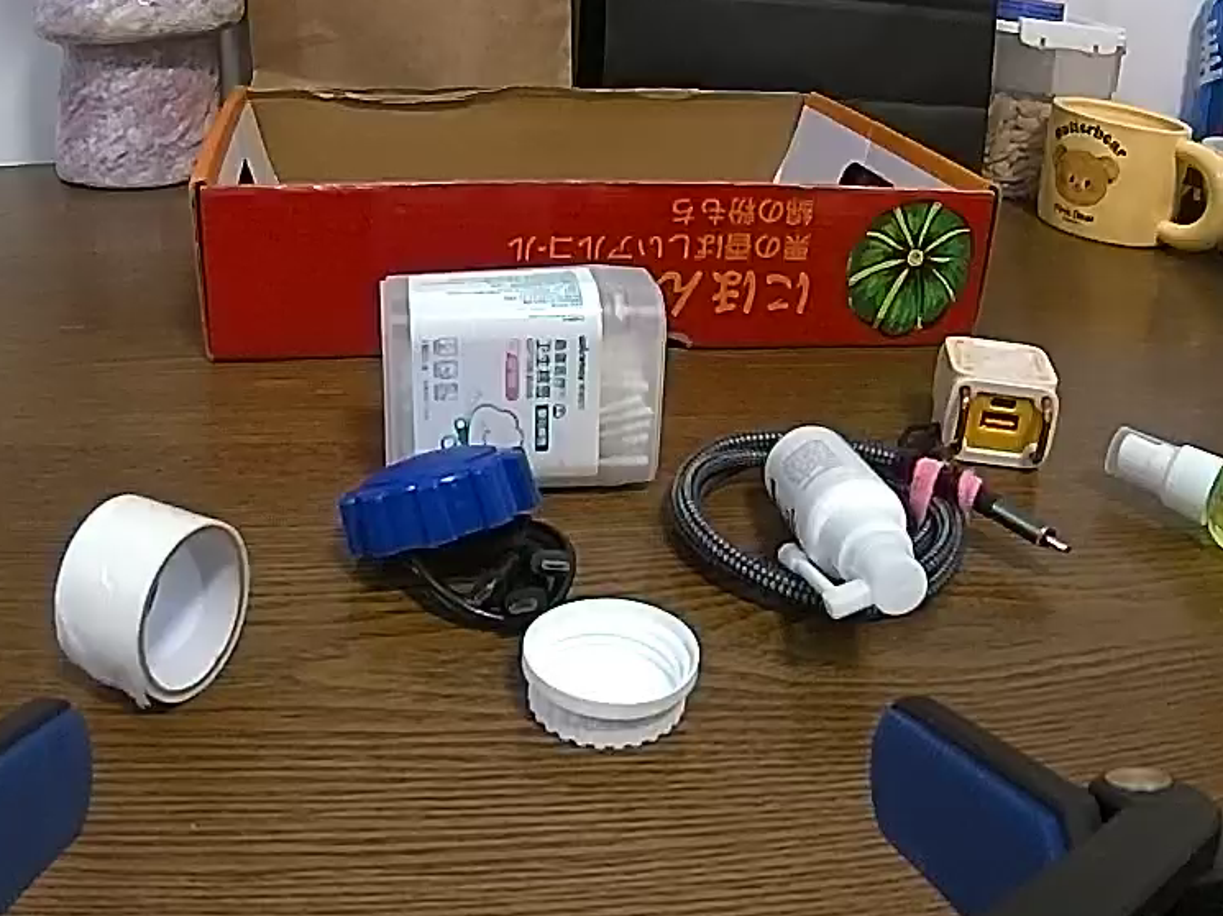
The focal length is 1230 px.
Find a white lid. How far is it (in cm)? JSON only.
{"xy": [611, 670], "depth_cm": 27.6}
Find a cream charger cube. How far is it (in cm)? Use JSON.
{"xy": [997, 407], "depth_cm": 40.0}
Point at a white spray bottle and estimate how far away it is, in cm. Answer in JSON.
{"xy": [841, 522], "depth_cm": 30.3}
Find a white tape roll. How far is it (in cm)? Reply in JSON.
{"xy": [151, 601], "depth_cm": 28.8}
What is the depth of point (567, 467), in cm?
37.6
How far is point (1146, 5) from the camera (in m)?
0.834
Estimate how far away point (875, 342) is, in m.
0.510
